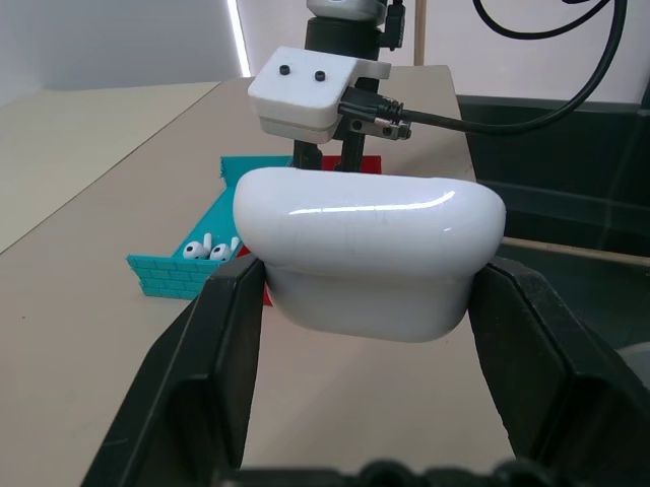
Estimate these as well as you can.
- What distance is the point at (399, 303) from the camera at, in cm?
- 9.3 cm.
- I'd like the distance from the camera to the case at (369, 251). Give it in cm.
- 7.9 cm.
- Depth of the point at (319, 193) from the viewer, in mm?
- 82 mm.
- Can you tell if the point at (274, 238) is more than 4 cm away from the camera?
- Yes.
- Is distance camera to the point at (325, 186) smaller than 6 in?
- Yes.
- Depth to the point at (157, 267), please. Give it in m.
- 0.243 m.
